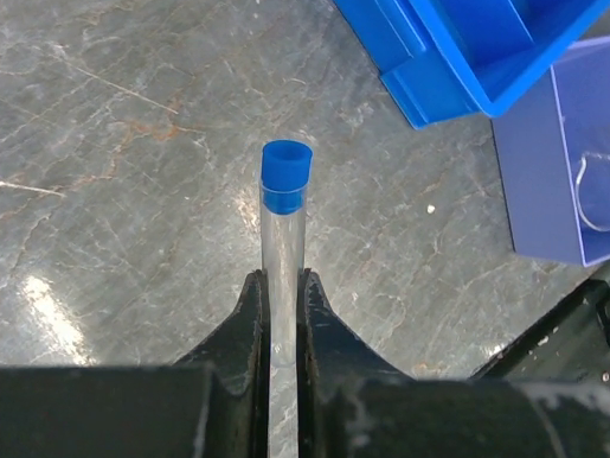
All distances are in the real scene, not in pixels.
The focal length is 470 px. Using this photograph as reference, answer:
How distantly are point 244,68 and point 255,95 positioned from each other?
2.0cm

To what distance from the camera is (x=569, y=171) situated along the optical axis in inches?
13.74

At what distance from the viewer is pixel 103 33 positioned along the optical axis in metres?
0.288

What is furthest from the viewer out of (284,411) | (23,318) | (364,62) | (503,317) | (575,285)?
(575,285)

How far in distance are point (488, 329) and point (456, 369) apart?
0.047 meters

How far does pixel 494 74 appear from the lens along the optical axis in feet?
1.141

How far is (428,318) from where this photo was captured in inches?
15.41

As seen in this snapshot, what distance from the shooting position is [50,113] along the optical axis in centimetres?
27.8

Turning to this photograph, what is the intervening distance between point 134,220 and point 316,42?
7.28 inches

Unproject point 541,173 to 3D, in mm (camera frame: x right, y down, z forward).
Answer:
(188, -44, 372)

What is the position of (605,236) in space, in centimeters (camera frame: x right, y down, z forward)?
(25.1, 0.6, 39.1)

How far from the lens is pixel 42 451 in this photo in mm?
30

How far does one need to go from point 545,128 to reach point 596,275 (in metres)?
0.206

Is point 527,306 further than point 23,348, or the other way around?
point 527,306

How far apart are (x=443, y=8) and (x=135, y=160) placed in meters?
0.272

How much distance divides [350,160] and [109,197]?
0.175 meters

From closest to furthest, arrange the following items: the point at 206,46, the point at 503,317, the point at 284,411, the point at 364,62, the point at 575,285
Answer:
1. the point at 284,411
2. the point at 206,46
3. the point at 364,62
4. the point at 503,317
5. the point at 575,285

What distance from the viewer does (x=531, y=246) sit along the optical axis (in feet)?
1.329

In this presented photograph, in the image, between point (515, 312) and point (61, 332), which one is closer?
point (61, 332)

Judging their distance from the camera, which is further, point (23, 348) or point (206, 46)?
point (206, 46)

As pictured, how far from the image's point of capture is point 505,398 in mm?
33

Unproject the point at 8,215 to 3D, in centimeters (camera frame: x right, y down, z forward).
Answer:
(-17.8, -0.8, 27.2)

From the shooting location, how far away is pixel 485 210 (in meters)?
0.410
